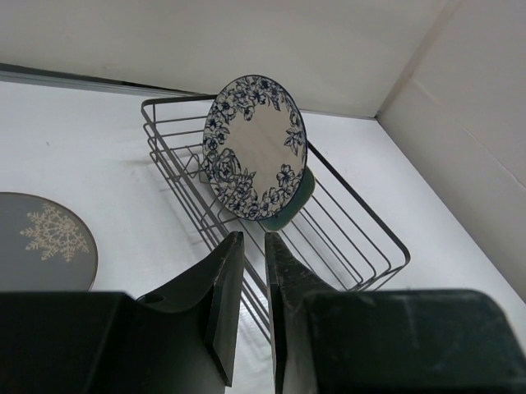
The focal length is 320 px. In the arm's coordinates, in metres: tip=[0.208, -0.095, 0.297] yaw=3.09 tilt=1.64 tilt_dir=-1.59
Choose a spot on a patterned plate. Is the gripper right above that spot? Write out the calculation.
Patterned plate: pixel (255, 139)
Spot straight below the gripper: (165, 388)
Offset right in the picture ≈ 0.051 m
Offset up in the picture ≈ 0.311 m
Picture right, in the arm's axes = (cos(yaw), sin(yaw)) = (cos(3.09), sin(3.09)) = (-0.999, 0.052)
Picture up, in the arm's axes = (-sin(yaw), cos(yaw)) = (-0.052, -0.999)
Move = offset right × picture right + offset up × picture up = 0.051 × (-0.999, 0.052) + 0.311 × (-0.052, -0.999) = (-0.067, -0.308) m
Target = tip + move = (0.208, -0.095) + (-0.067, -0.308) = (0.141, -0.403) m
Length of the move = √((-0.067)² + (-0.308)²) = 0.315 m
Lined up (within 0.02 m)? 0.315 ≥ 0.02, so no
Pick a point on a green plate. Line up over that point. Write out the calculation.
Green plate: pixel (274, 223)
Spot straight below the gripper: (165, 388)
Offset right in the picture ≈ 0.111 m
Offset up in the picture ≈ 0.221 m
Picture right, in the arm's axes = (cos(yaw), sin(yaw)) = (cos(3.09), sin(3.09)) = (-0.999, 0.052)
Picture up, in the arm's axes = (-sin(yaw), cos(yaw)) = (-0.052, -0.999)
Move = offset right × picture right + offset up × picture up = 0.111 × (-0.999, 0.052) + 0.221 × (-0.052, -0.999) = (-0.122, -0.215) m
Target = tip + move = (0.208, -0.095) + (-0.122, -0.215) = (0.086, -0.310) m
Length of the move = √((-0.122)² + (-0.215)²) = 0.247 m
Lined up already (within 0.02 m)? 0.247 ≥ 0.02, so no
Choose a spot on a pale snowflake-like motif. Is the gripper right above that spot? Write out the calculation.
Pale snowflake-like motif: pixel (55, 234)
Spot straight below the gripper: (165, 388)
Offset right in the picture ≈ -0.171 m
Offset up in the picture ≈ 0.155 m
Picture right, in the arm's axes = (cos(yaw), sin(yaw)) = (cos(3.09), sin(3.09)) = (-0.999, 0.052)
Picture up, in the arm's axes = (-sin(yaw), cos(yaw)) = (-0.052, -0.999)
Move = offset right × picture right + offset up × picture up = -0.171 × (-0.999, 0.052) + 0.155 × (-0.052, -0.999) = (0.163, -0.164) m
Target = tip + move = (0.208, -0.095) + (0.163, -0.164) = (0.371, -0.259) m
Length of the move = √(0.163² + (-0.164)²) = 0.231 m
Lined up (within 0.02 m)? 0.231 ≥ 0.02, so no
